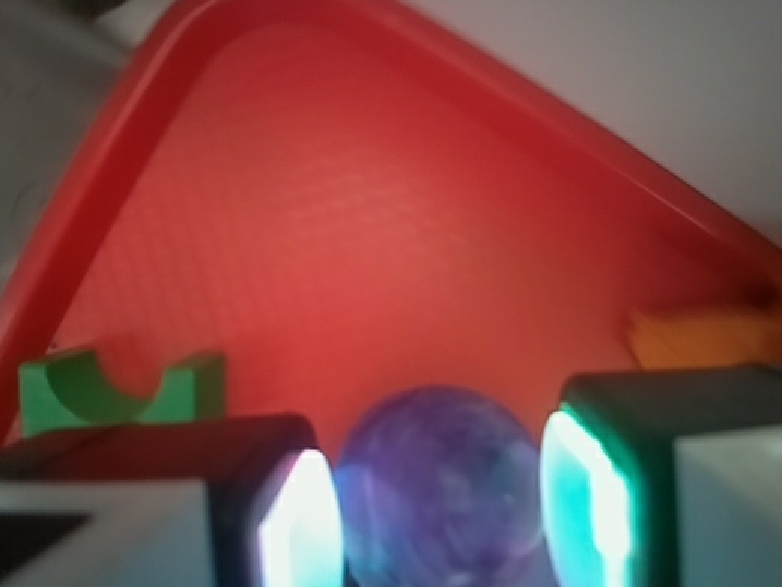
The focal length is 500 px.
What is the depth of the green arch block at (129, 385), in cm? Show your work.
Real size: about 6.8 cm
Endpoints: (20, 396), (225, 377)
Size in pixels = sqrt((225 - 20)^2 + (396 - 377)^2) = 206 px
Depth = focal length * real size / size in pixels = 500 * 6.8 / 206 = 16.5 cm
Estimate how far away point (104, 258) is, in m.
0.172
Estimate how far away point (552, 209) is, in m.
0.187
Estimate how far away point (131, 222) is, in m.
0.172
